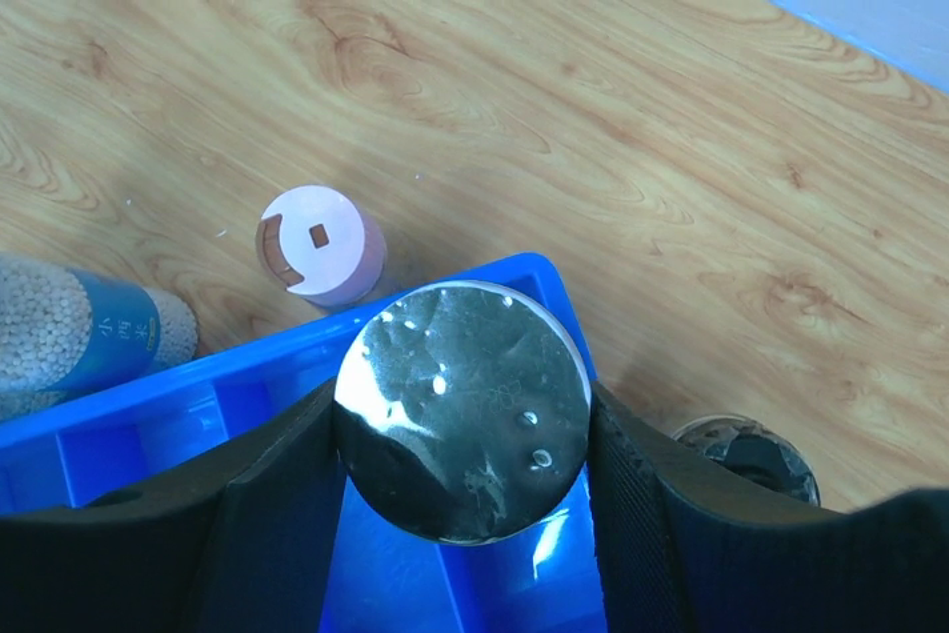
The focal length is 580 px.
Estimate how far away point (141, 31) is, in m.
0.366
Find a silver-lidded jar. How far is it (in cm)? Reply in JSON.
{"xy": [39, 327], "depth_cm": 23.2}
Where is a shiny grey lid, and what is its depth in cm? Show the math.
Location: (463, 385)
Edges: (462, 281), (462, 544)
Apparent span = 544 - 281 = 263 px
Real span ≈ 5.5 cm
Depth = focal length * real span / apparent span = 580 * 5.5 / 263 = 12.1 cm
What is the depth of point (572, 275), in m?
0.338
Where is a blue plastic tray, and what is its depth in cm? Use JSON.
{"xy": [515, 589], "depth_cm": 32.1}
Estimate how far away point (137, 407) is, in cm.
26.9
